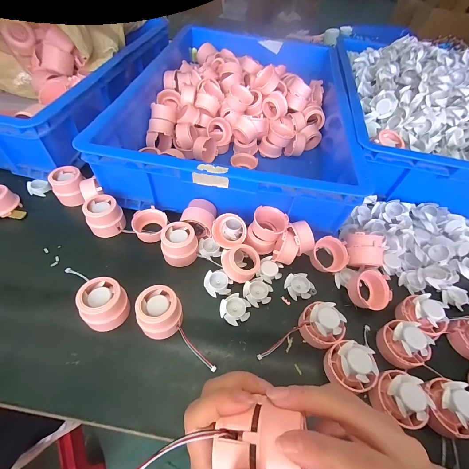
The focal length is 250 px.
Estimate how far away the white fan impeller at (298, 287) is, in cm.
36.7
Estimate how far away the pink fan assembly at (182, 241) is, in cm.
37.8
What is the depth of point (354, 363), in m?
0.27
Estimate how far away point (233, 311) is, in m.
0.33
